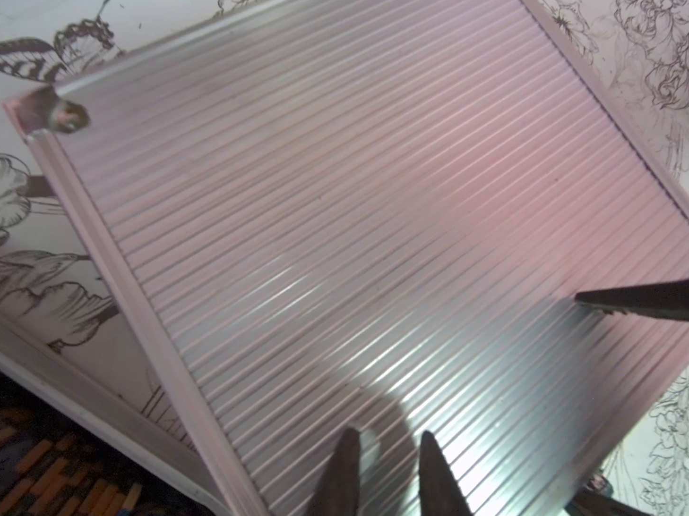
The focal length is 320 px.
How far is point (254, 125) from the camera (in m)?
0.12
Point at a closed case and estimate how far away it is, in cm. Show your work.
Position in the image: (368, 211)
Opposite edges: (192, 377), (621, 133)
Size in pixels = √((621 − 192)² + (377 − 133)²) = 494 px
Real size ≈ 19.2 cm
Distance from the camera = focal length × real size / size in pixels = 320 × 19.2 / 494 = 12.4 cm
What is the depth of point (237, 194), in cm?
10.8
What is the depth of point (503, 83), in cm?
13.8
